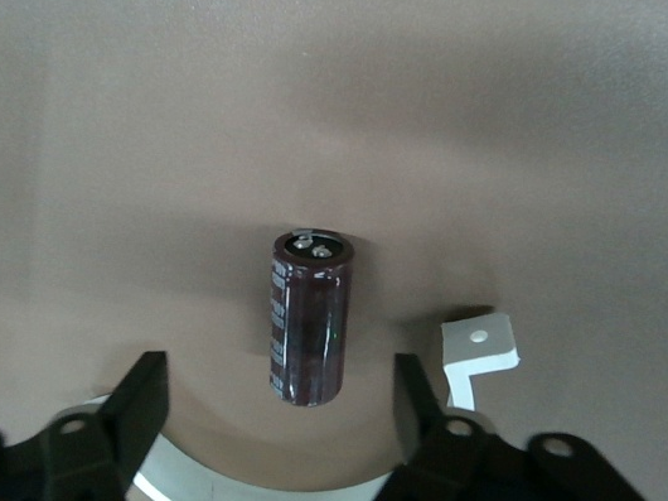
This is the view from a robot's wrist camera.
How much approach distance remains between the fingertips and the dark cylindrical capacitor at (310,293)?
0.8 centimeters

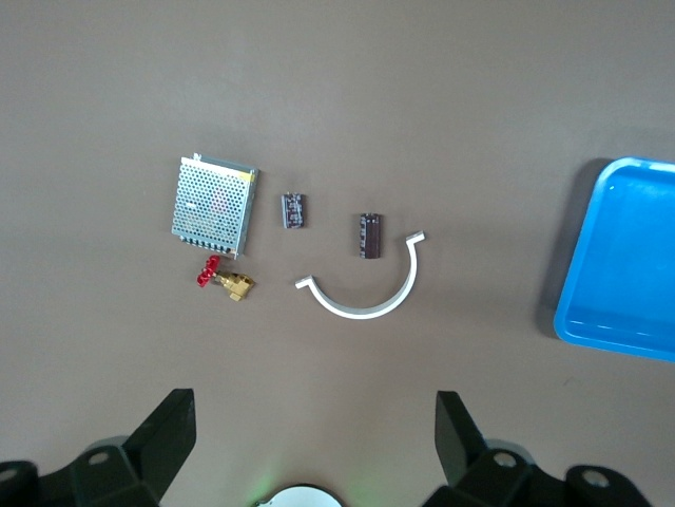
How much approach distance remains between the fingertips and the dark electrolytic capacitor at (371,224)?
41.3 centimeters

